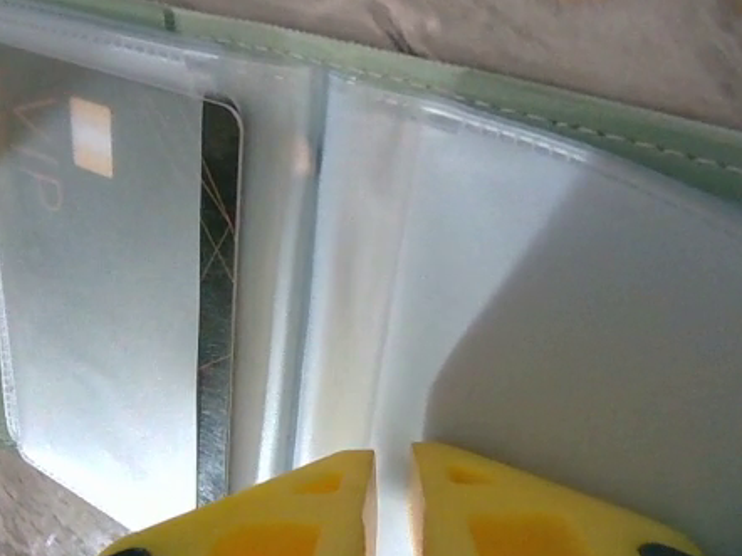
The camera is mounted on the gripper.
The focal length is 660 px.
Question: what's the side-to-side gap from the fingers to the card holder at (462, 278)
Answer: right: 0.8 cm

